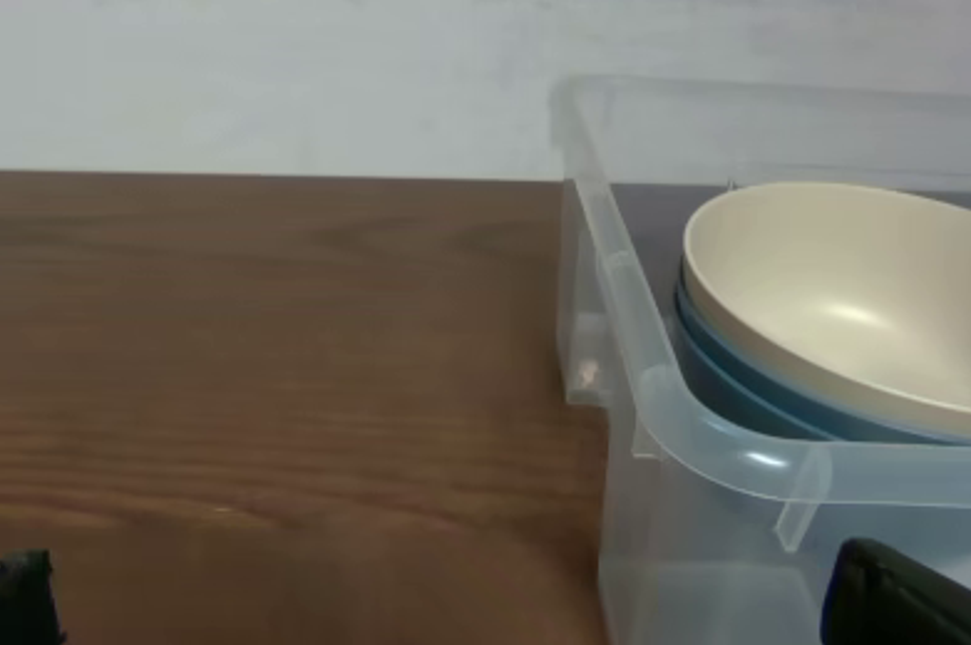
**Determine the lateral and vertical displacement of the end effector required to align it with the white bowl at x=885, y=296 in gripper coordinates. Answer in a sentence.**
The gripper should go 21.2 cm to the right and 8.7 cm down.

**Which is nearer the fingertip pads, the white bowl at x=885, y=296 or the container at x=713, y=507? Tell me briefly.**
The nearer one: the container.

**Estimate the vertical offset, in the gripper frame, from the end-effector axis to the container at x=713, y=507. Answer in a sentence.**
The TCP, moving up or down in the gripper's own frame to center on the container at x=713, y=507, needs to go 5.9 cm down.

